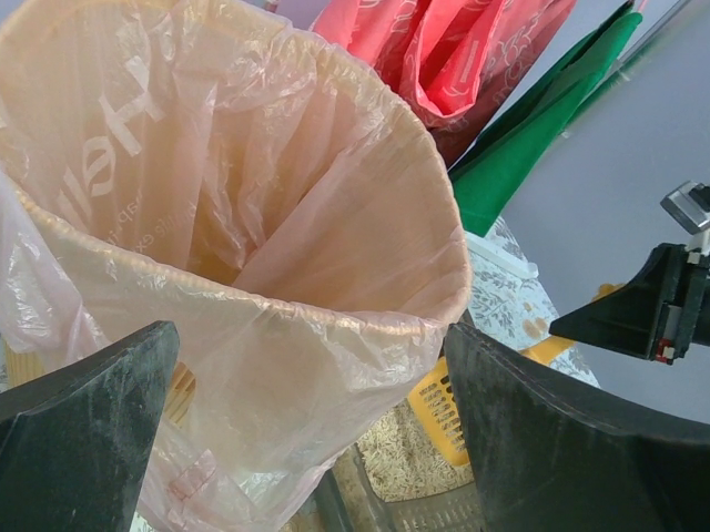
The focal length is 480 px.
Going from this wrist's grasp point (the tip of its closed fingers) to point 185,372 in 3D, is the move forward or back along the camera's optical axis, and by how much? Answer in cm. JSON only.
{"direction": "forward", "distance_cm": 3.2}

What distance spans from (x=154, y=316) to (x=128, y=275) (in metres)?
0.017

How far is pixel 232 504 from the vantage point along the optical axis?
17.0 centimetres

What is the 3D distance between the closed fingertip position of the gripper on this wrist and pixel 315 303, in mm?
238

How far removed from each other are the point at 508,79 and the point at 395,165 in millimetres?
411

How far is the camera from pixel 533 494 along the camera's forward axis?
93mm

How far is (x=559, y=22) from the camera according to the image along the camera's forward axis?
25.34 inches

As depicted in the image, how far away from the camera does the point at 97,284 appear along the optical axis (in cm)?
15.3

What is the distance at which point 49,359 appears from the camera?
0.471 feet

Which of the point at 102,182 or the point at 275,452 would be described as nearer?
the point at 275,452

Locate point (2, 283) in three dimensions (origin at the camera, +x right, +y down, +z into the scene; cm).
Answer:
(-10.7, 0.5, 13.6)

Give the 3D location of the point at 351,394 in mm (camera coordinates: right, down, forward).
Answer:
(-2, 54, 200)

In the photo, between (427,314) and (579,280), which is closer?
(427,314)

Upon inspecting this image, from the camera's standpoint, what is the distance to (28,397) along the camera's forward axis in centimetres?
8.2

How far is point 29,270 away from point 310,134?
0.854 ft

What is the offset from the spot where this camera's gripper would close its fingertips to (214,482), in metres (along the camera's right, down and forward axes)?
(-0.037, 0.058, 0.019)

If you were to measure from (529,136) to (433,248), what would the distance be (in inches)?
9.11

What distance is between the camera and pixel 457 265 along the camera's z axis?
0.273 meters

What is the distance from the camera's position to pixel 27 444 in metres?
0.069

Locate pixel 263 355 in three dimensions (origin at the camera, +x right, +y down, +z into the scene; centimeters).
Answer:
(-3.7, 3.6, 18.8)

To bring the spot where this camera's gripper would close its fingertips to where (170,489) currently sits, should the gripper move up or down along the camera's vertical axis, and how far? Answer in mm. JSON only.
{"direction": "down", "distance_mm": 57}

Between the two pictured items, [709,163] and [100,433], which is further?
[709,163]

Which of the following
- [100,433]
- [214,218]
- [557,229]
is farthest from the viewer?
[557,229]

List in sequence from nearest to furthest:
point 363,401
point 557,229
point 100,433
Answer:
point 100,433 → point 363,401 → point 557,229

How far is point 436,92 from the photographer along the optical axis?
1.636 feet

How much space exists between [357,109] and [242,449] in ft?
0.828

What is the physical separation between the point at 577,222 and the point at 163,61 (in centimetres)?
89.4
